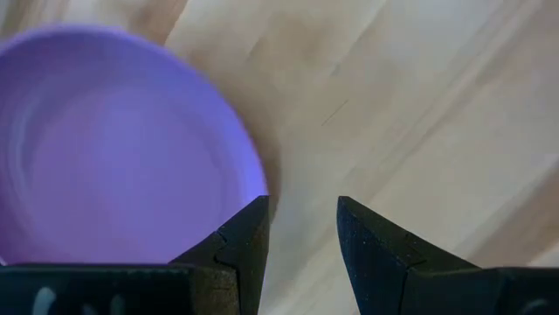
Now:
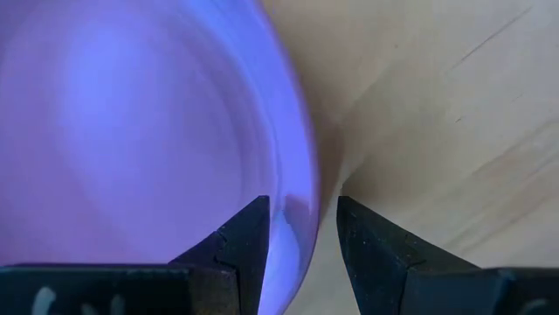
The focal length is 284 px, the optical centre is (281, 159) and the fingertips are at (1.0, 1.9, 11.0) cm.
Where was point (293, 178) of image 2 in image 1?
[252, 187]
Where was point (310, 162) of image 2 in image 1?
[261, 177]
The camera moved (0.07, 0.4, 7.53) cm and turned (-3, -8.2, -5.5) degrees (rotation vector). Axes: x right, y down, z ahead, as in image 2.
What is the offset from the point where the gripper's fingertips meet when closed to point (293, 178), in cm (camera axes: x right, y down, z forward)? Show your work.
Same point in image 1: (252, 187)
Lens distortion: small
Corrected for the turn = (252, 187) rotated by (3, 8.2, 5.5) degrees = (291, 171)
Parallax in y = 171 - 178 = -7 px, too small to triangulate
Estimated depth: about 10.6 cm
Right of the camera = (x - centre x) * depth / focal length = (293 - 281) * 10.6 / 284 = 0.4 cm
Down from the camera = (y - centre y) * depth / focal length = (178 - 159) * 10.6 / 284 = 0.7 cm
Offset = (right, down, depth) - fingertips = (0.4, 0.7, 10.6) - (1.0, 1.9, 11.0) = (-0.6, -1.2, -0.4) cm
Would closing now pinch that exact spot? maybe
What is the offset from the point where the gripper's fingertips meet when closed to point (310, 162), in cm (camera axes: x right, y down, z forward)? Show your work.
Same point in image 1: (261, 177)
Lens distortion: small, but the point shifts too little to triangulate reliably
Estimated depth: about 10.0 cm
Right of the camera = (x - centre x) * depth / focal length = (310 - 281) * 10.0 / 284 = 1.0 cm
Down from the camera = (y - centre y) * depth / focal length = (162 - 159) * 10.0 / 284 = 0.1 cm
Offset = (right, down, depth) - fingertips = (1.0, 0.1, 10.0) - (1.0, 1.9, 11.0) = (0.0, -1.8, -1.0) cm
Would closing now pinch that exact spot? no
